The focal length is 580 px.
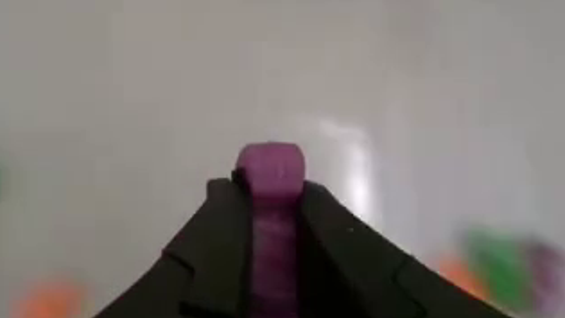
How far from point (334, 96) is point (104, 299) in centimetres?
14.6

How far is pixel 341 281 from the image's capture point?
0.076m

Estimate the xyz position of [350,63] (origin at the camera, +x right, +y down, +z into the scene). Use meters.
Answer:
(0.034, -0.049, 0.302)

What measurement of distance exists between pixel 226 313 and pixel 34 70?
0.816ft

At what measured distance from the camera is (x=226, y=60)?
0.293 meters

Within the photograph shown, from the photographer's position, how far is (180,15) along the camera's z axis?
0.957 feet

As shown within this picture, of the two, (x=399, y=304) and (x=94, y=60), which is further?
(x=94, y=60)

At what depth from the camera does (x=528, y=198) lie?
0.302m

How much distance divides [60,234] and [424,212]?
0.172 m

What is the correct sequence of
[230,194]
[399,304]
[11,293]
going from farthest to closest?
[11,293] → [230,194] → [399,304]

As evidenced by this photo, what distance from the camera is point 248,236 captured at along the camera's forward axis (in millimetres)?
86

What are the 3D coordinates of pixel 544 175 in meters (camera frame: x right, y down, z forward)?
(0.127, 0.007, 0.305)

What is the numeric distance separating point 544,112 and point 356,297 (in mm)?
273

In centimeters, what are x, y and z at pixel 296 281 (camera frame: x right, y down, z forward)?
(0.2, 2.0, 9.9)

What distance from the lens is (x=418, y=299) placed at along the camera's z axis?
0.068 metres

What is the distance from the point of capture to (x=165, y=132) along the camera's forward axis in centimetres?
28.1

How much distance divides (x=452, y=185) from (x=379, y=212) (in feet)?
0.129

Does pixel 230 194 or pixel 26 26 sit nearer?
pixel 230 194

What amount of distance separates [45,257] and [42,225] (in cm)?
1.5

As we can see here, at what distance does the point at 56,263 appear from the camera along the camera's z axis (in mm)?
261

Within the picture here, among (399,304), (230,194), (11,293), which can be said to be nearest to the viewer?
(399,304)

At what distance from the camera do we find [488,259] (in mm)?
293

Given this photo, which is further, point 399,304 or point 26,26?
point 26,26
